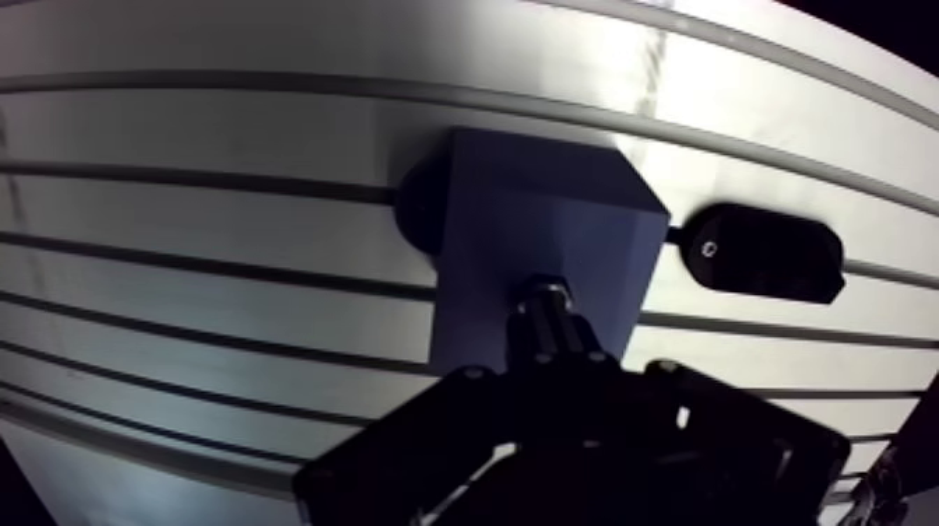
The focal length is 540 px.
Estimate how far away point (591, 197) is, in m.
0.170
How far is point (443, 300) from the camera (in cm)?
18.6
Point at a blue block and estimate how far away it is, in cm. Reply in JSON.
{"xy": [555, 210], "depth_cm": 16.8}
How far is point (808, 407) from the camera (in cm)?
30.8
